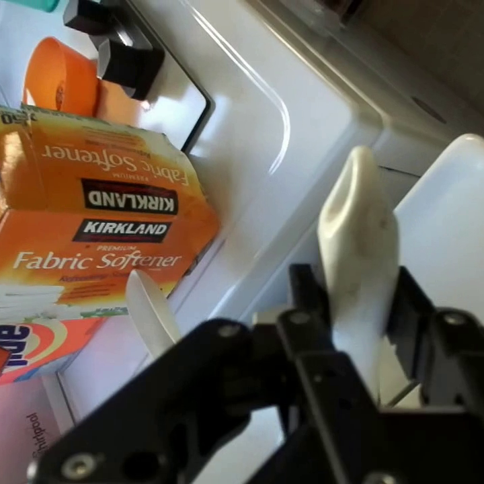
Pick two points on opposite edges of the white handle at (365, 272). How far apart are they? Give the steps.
Real size: about 2.3 cm
Edges: (323, 272), (398, 272)
Apparent size = 398 - 323 = 75 px
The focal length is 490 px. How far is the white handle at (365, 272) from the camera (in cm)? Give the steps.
Distance = focal length * real size / apparent size = 490 * 2.3 / 75 = 15.0 cm
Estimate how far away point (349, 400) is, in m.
0.090
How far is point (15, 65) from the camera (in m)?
0.829
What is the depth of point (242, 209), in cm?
42.7
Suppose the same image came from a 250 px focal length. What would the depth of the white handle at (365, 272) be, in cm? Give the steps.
Distance = focal length * real size / apparent size = 250 * 2.3 / 75 = 7.7 cm
